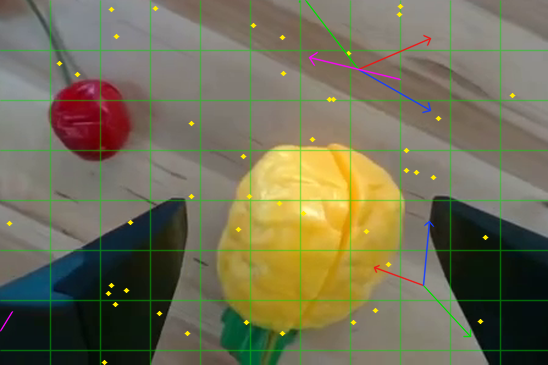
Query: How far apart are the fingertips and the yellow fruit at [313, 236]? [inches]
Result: 0.8
